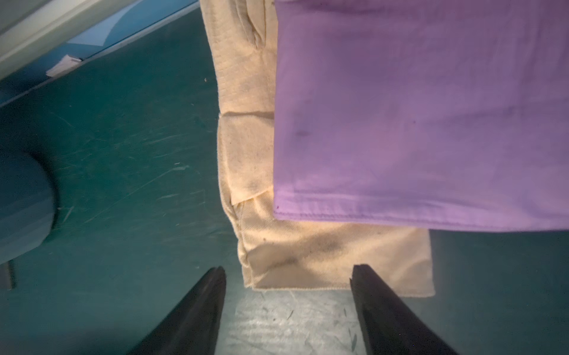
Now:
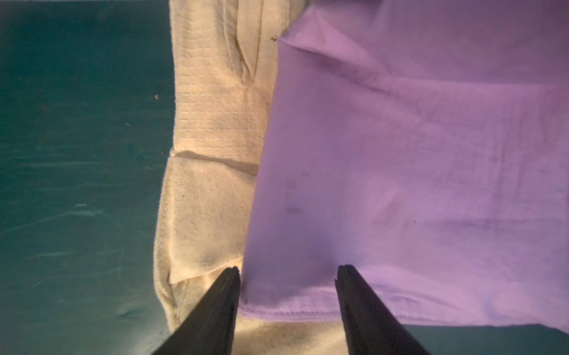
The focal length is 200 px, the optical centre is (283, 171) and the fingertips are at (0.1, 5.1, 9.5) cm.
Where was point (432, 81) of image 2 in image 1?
out of view
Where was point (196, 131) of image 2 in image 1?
[231, 95]
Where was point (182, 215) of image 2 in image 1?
[232, 156]
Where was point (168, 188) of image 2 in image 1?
[220, 139]
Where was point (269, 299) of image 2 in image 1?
[294, 204]
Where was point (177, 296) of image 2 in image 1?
[237, 213]
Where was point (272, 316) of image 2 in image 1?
[298, 217]
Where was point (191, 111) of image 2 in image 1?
[226, 82]
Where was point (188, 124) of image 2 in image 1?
[226, 92]
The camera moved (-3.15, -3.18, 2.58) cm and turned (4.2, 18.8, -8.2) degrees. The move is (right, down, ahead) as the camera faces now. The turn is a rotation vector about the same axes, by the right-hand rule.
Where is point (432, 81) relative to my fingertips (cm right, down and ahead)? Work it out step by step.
In image 1: out of view, so can't triangulate
Depth by eye ≈ 11.6 cm
Right of the camera ≈ 8.7 cm
Down from the camera ≈ -4.9 cm
From the fingertips = (right, down, depth) - fingertips = (8.7, -4.9, 11.6) - (0.1, 5.1, 9.5) = (8.6, -10.0, 2.1) cm
Is that point where the fingertips would close? no
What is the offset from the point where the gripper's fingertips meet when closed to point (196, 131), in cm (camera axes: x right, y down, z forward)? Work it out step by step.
In image 1: (231, 95)
Lens distortion: small, but non-square pixels can throw off triangulation
Depth by eye ≈ 11.2 cm
Right of the camera = (x - centre x) · depth / focal length = (196 - 283) · 11.2 / 200 = -4.9 cm
Down from the camera = (y - centre y) · depth / focal length = (131 - 171) · 11.2 / 200 = -2.2 cm
From the fingertips = (right, down, depth) - fingertips = (-4.9, -2.2, 11.2) - (0.1, 5.1, 9.5) = (-5.0, -7.3, 1.7) cm
Is that point where the fingertips would close? no
